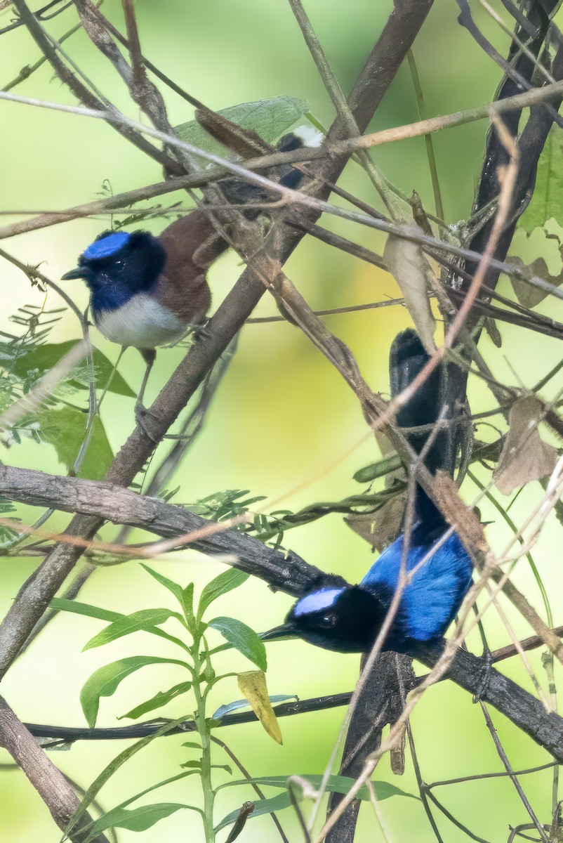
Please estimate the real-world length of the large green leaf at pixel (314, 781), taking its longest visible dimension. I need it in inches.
roughly 2.2 in
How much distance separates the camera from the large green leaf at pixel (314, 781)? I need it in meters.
roughly 0.324 m
